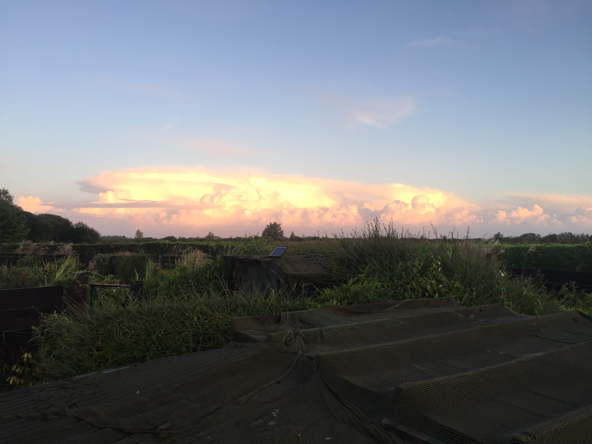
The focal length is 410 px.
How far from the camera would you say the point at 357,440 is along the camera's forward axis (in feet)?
6.08

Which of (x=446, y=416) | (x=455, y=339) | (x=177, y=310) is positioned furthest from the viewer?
(x=177, y=310)

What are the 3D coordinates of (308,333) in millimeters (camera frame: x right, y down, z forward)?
(95, 861, 3203)

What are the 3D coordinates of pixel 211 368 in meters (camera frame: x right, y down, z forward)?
(-0.55, 0.96, 2.69)

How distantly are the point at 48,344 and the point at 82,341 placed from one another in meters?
2.05

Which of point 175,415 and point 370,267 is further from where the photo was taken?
point 370,267

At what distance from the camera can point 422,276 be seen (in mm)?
6668

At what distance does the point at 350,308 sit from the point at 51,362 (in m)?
3.45

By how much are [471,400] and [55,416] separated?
88.8 inches

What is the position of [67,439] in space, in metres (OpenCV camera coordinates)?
(-1.14, 1.09, 2.07)

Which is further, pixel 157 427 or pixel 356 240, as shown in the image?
pixel 356 240

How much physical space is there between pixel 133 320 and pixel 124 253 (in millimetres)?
17838

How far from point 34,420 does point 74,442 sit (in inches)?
23.0

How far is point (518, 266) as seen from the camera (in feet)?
64.6

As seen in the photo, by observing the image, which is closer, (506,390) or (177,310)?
(506,390)

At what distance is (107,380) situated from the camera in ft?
10.0

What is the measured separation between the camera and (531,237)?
99.1ft

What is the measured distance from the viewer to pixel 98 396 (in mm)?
2666

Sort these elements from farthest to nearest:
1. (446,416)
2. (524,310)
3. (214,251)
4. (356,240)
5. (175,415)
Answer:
(214,251), (356,240), (524,310), (175,415), (446,416)

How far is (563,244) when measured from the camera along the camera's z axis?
19609 mm

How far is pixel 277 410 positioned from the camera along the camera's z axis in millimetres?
2150

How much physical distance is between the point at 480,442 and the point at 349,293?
4.50m

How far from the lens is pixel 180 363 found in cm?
322
